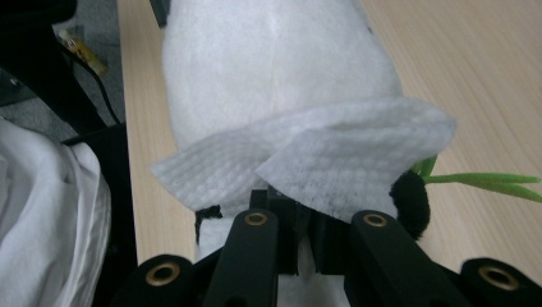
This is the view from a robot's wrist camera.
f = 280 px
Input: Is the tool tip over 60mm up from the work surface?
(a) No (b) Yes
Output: (b)
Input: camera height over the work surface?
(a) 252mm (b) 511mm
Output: (a)
